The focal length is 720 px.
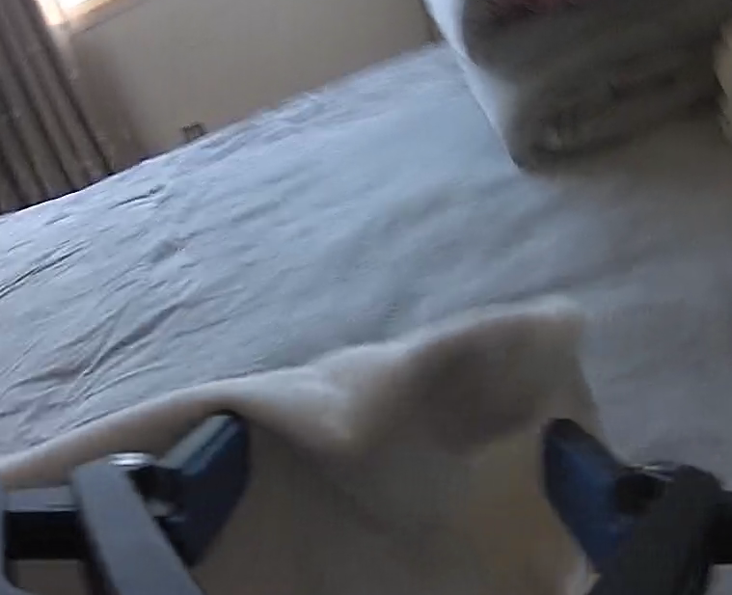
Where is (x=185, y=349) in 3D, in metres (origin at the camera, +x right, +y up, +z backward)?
(-0.158, -0.046, -0.614)

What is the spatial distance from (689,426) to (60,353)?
0.633 meters

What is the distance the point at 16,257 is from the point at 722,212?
121.6cm

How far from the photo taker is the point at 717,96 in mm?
620

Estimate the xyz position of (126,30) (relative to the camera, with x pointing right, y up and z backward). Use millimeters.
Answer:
(-891, 972, -2413)

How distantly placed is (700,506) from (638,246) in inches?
16.66

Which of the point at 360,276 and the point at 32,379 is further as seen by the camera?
the point at 32,379

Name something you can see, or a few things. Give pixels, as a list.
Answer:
- cream cloth [435,378]

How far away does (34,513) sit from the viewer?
81mm

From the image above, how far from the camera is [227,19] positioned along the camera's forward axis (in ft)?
7.867

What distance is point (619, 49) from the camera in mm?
623

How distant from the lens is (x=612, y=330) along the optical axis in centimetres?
40.7

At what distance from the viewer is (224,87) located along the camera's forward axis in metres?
2.503

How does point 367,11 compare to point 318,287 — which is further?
point 367,11

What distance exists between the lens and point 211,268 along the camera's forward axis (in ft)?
2.536

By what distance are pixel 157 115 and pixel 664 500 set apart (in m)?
2.697

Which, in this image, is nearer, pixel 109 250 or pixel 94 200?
pixel 109 250

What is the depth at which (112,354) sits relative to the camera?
26.38 inches
